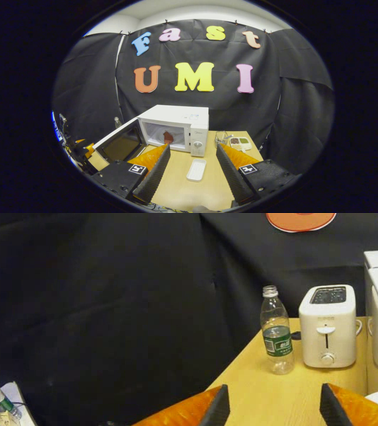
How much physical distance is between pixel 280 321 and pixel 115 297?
1.622 ft

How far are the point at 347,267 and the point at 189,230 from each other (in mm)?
595

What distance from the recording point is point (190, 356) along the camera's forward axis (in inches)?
33.80

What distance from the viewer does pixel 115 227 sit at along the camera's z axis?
633 millimetres

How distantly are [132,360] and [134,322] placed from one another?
14.1 cm

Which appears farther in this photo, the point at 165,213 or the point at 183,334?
the point at 183,334

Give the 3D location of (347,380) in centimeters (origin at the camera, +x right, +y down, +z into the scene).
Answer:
(29.4, 15.4, 35.2)

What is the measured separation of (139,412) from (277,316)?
64.6 centimetres

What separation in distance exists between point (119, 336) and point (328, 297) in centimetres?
61.1

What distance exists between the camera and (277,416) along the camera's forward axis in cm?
34.4

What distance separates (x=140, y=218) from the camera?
0.669 meters

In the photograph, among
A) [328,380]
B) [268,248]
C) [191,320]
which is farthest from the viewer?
[191,320]

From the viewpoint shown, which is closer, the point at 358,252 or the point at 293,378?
the point at 293,378

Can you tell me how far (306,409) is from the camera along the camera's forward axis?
33.2cm

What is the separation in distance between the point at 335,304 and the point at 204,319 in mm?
550

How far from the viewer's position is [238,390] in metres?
0.448

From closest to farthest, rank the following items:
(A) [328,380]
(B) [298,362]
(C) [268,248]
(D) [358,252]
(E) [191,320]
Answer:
(A) [328,380] < (B) [298,362] < (D) [358,252] < (C) [268,248] < (E) [191,320]

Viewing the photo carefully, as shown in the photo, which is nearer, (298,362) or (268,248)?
(298,362)

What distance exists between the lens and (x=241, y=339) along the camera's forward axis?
0.962 metres

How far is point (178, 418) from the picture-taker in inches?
4.39

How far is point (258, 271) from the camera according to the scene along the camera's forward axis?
79.5 centimetres

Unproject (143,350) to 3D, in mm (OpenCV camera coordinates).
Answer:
(-160, 118, 753)

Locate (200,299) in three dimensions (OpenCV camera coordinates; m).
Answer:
(0.044, -0.087, 0.852)
